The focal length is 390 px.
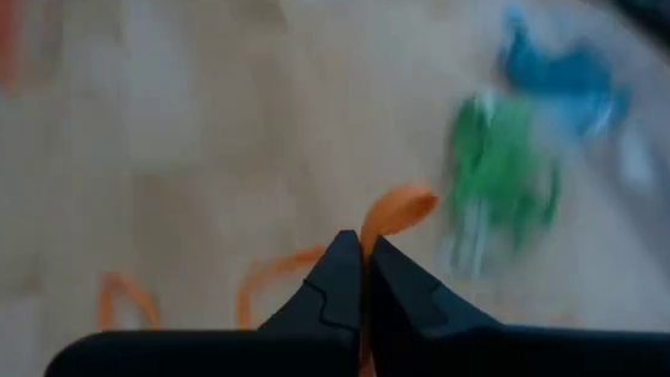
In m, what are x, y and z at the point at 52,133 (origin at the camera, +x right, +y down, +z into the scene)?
(-0.173, -0.033, 0.230)

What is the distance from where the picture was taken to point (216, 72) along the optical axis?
28.1 centimetres

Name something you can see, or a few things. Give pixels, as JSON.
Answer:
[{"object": "band", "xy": [398, 210]}]

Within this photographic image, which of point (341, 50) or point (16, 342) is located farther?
point (341, 50)

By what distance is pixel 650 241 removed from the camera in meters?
0.242

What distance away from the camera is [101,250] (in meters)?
0.192

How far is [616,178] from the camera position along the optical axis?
0.270m

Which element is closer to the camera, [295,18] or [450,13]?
[295,18]

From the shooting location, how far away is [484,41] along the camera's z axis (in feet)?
1.144

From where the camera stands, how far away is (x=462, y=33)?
13.88 inches

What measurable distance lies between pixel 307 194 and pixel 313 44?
0.149m

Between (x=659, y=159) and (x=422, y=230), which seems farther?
(x=659, y=159)

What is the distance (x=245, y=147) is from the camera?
0.244m

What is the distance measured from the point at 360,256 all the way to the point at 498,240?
0.526 feet

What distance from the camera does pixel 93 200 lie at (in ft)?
0.682

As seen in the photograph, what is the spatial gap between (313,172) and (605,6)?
395 millimetres

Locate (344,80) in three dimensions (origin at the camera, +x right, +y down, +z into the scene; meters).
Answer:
(0.007, -0.081, 0.294)

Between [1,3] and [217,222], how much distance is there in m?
0.275
